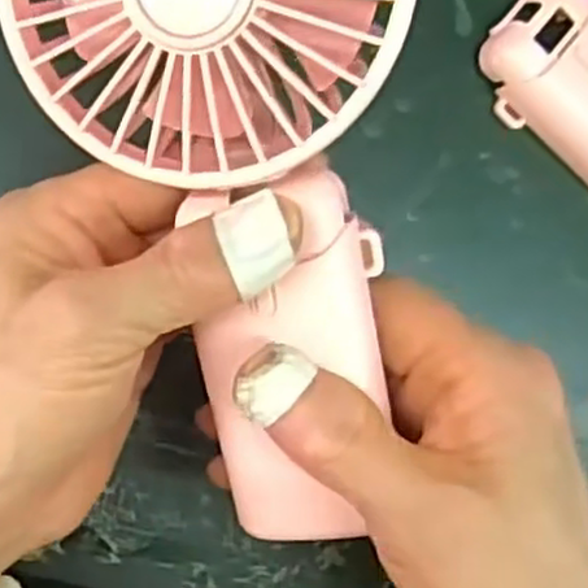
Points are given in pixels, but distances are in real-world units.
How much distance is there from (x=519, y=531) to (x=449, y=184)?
156mm

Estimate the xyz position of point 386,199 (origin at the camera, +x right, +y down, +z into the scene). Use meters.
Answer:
(0.030, -0.033, 0.324)

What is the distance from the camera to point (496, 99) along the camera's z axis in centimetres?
32.8

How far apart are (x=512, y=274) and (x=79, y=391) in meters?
0.191

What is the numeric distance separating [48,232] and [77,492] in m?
0.066

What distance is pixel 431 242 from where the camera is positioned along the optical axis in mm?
329

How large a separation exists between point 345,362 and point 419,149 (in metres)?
0.127

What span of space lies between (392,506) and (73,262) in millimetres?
94

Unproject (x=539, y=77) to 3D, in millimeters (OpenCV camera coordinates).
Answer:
(80, -72, 322)

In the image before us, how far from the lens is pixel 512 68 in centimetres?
32.1

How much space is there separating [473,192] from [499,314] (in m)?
0.045

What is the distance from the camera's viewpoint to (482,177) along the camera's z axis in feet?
1.090

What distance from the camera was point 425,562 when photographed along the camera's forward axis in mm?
205

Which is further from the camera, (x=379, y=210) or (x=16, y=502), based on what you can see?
(x=379, y=210)

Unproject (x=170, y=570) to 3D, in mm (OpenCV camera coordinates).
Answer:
(-43, 95, 303)

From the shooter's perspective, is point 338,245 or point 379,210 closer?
point 338,245

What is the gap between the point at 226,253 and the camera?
0.661 ft

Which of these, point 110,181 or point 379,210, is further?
point 379,210

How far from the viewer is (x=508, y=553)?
0.201 metres

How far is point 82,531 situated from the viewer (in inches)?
11.57

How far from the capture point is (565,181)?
0.339m
